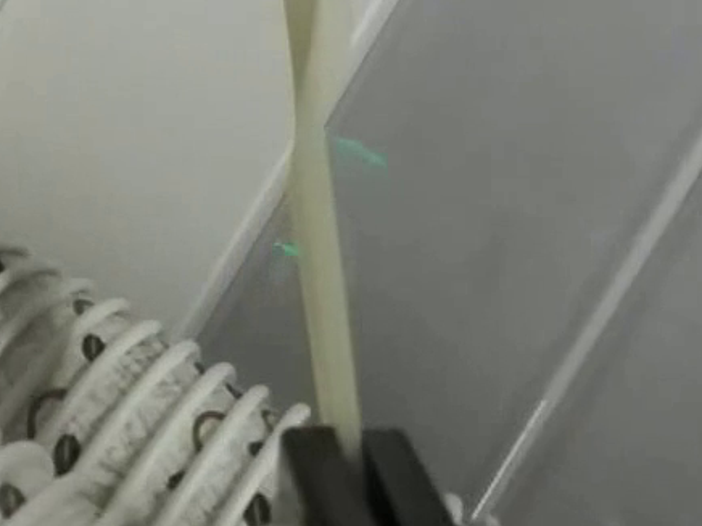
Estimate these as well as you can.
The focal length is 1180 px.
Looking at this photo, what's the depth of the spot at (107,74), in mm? Looks like 373 millimeters.
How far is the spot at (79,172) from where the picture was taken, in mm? About 369 millimeters from the camera.
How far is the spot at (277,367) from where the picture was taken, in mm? 370 millimeters.
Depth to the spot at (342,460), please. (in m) Around 0.157 meters.
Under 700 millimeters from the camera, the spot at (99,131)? Yes.
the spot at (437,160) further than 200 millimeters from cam Yes.
